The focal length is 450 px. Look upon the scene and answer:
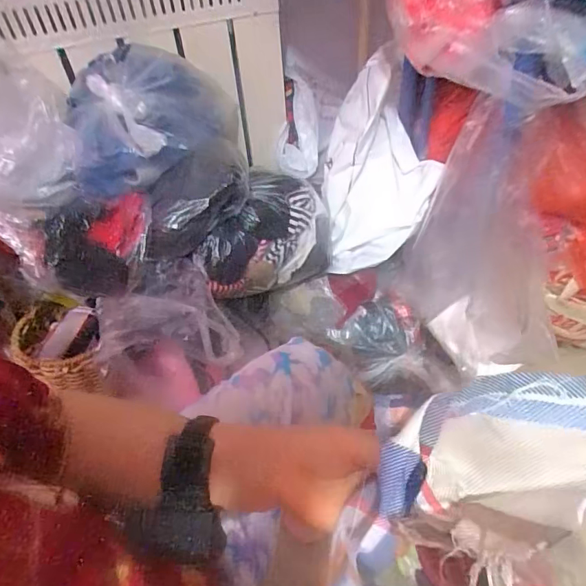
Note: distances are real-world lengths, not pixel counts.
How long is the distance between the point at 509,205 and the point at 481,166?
6.9 cm

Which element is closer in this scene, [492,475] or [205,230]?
[492,475]

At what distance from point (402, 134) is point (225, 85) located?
307 millimetres

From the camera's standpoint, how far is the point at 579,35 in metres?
0.50

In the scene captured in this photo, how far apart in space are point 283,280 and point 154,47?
39.5cm

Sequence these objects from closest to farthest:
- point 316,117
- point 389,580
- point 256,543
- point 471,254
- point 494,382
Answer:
point 494,382 → point 256,543 → point 389,580 → point 471,254 → point 316,117

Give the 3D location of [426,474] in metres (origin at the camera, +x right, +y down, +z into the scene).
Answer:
(0.084, 0.113, 0.281)

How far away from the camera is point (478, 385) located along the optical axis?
0.895ft

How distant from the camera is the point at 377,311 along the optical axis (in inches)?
34.88

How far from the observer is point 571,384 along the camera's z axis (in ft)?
0.84

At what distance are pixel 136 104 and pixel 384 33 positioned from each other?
41.2cm

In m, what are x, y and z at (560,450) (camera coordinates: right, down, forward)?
(0.152, 0.090, 0.255)

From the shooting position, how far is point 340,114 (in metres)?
0.83

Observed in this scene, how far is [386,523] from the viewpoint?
0.883 ft

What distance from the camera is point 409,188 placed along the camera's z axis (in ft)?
2.56

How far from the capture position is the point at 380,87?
0.78 metres

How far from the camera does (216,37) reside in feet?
2.25

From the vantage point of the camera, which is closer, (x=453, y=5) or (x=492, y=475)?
(x=492, y=475)

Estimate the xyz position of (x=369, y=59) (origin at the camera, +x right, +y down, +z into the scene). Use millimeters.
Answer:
(138, -424, 815)

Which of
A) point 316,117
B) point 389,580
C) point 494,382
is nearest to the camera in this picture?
point 494,382

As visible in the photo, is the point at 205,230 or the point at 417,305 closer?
the point at 205,230

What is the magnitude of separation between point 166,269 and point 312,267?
26.4 centimetres

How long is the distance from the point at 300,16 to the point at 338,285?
1.442 ft
